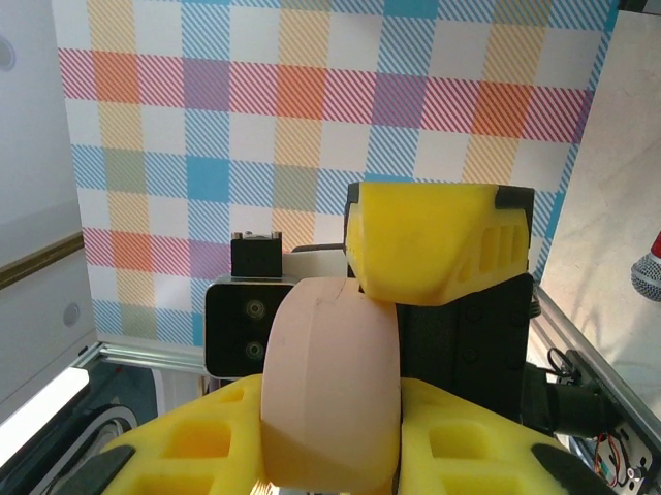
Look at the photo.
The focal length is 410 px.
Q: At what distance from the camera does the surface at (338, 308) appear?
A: Close to 8 cm.
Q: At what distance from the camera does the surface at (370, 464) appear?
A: Close to 7 cm.
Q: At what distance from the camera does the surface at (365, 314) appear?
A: Close to 8 cm.
